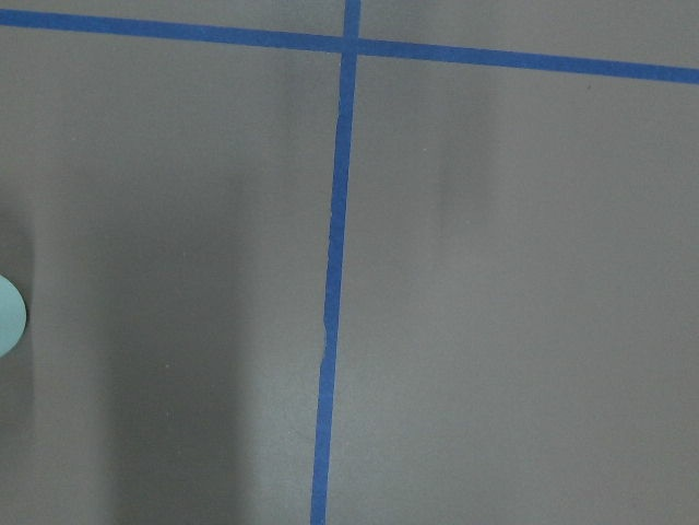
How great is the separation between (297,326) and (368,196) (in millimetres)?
97

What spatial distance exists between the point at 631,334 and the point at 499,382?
0.096m

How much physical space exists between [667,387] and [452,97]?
246 millimetres

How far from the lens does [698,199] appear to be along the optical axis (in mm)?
339

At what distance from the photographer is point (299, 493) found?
1.101 feet

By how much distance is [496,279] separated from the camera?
33.5 centimetres

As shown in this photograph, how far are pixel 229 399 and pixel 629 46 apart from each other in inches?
13.80

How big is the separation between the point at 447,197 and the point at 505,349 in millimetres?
109

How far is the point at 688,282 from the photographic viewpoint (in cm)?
34.2

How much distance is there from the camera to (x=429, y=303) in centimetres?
33.3

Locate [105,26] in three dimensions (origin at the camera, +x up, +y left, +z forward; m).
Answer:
(0.145, 0.152, 0.312)

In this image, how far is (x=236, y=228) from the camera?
0.323 meters

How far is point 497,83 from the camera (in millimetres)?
327

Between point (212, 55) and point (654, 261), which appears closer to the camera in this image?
point (212, 55)

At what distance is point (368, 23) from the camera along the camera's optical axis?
321mm

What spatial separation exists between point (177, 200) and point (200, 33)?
106mm

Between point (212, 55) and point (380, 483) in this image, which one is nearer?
point (212, 55)

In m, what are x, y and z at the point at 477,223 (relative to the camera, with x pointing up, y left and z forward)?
(0.024, -0.084, 0.332)

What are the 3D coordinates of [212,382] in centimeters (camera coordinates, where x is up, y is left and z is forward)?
(-7.9, 8.9, 32.8)

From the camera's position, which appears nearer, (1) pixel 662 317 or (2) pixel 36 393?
(2) pixel 36 393

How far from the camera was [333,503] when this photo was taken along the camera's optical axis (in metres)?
0.337
